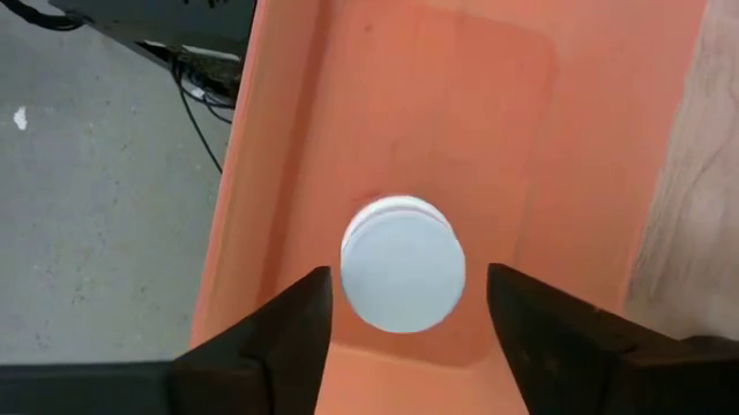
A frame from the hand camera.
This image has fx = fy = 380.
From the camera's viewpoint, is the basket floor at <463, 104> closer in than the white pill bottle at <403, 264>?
No.
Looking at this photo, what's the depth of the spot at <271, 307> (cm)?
7.8 cm.
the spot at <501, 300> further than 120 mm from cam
No.
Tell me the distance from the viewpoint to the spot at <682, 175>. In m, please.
0.175 m.
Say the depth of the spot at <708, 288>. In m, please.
0.177 m.
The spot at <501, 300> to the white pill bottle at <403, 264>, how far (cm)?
2.7 cm.
